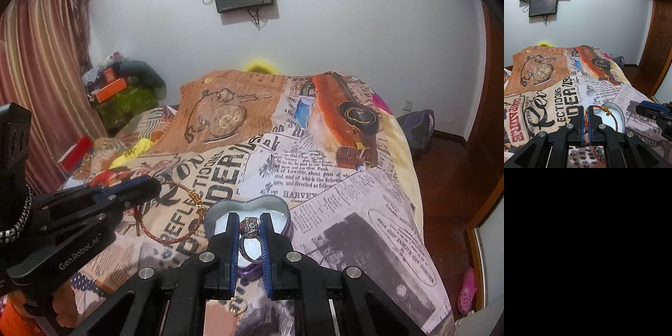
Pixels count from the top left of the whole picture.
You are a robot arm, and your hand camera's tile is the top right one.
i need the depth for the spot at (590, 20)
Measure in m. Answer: About 1.139 meters.
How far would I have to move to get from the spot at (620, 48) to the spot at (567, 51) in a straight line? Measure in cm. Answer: About 132.0 centimeters.
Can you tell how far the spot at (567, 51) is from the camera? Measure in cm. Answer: About 72.5 centimeters.
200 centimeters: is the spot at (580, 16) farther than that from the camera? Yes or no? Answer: No.
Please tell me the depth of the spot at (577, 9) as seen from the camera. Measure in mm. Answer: About 976 millimeters.
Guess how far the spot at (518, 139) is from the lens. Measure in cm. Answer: About 14.7 centimeters.
